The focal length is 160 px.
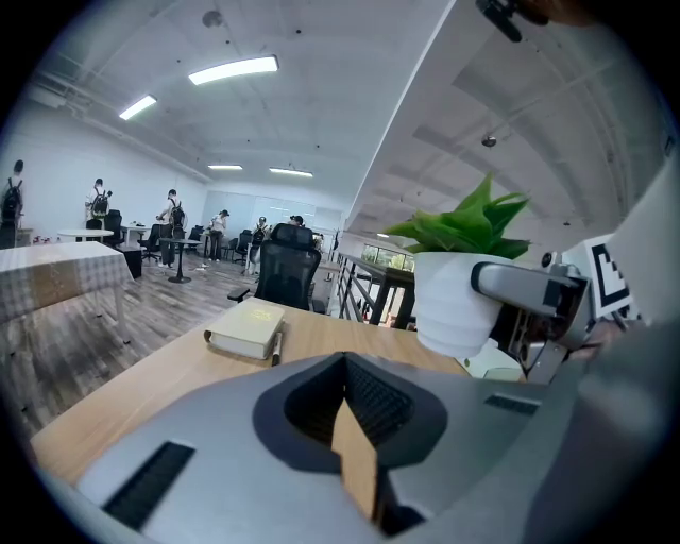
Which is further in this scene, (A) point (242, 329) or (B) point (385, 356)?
(B) point (385, 356)

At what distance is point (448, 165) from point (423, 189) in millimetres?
1299

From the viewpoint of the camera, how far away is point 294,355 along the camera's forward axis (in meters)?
0.380

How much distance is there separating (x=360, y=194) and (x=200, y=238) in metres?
5.518

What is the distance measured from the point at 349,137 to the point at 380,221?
447.0 centimetres

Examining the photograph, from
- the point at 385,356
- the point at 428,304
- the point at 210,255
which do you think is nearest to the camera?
the point at 428,304

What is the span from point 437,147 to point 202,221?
731.1 cm

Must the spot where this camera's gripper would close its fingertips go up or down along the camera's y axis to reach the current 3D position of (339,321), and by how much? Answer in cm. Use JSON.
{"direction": "down", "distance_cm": 14.9}

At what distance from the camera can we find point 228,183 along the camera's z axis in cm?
447.8

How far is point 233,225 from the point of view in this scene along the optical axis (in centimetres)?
473.5

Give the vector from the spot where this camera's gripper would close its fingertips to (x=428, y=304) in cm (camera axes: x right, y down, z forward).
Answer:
(7.8, -2.4, 3.0)

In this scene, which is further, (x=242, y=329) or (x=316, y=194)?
(x=316, y=194)

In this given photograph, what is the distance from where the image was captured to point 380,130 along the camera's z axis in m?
2.570

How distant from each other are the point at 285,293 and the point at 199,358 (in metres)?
1.044

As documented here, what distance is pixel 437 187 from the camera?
383.8cm

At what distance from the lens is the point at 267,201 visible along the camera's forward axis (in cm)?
482.4

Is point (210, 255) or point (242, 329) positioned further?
point (210, 255)

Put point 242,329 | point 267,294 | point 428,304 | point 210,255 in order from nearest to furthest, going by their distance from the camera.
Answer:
1. point 428,304
2. point 242,329
3. point 267,294
4. point 210,255

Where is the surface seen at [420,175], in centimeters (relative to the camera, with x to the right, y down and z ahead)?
(215.8, -261.2, 361.0)

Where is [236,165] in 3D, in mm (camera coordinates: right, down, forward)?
(-2904, -3064, 3538)

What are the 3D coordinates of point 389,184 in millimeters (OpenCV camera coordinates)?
(1549, -2764, 4450)

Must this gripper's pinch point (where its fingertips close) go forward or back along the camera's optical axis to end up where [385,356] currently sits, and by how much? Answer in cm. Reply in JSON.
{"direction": "forward", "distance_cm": 34.9}

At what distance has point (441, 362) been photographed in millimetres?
454

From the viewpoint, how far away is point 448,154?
8.278 ft

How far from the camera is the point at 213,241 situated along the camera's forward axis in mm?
4214

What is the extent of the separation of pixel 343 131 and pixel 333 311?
12.418ft

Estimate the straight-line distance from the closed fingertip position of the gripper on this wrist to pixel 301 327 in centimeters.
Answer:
46.3
